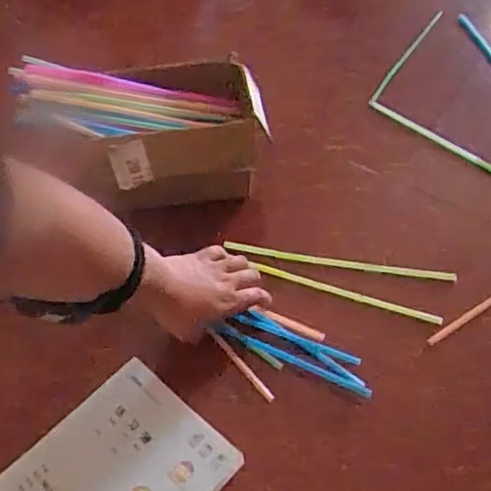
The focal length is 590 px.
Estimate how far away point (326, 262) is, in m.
0.68
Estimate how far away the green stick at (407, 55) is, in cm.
91.1
